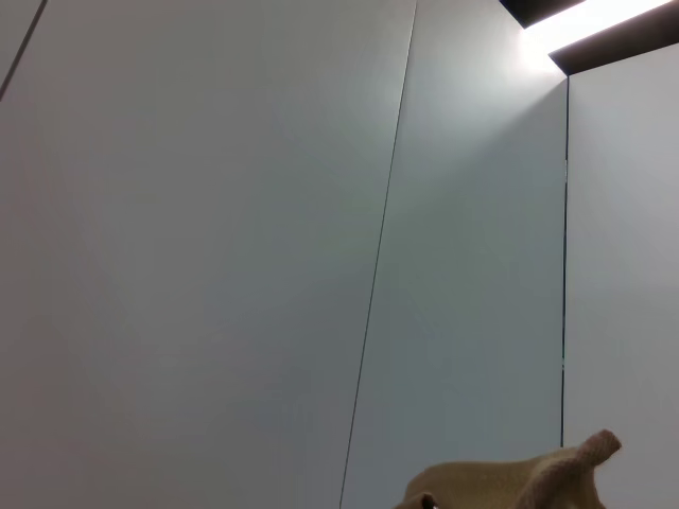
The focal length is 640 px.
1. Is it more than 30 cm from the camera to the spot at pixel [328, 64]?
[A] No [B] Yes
[B] Yes
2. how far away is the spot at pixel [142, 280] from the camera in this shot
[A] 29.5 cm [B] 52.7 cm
[B] 52.7 cm
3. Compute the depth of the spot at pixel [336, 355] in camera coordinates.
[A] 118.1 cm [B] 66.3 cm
[B] 66.3 cm
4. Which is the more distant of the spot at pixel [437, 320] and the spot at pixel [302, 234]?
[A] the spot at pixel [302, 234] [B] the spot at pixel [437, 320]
[B] the spot at pixel [437, 320]
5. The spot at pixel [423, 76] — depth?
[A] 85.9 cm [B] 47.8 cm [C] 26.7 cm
[A] 85.9 cm
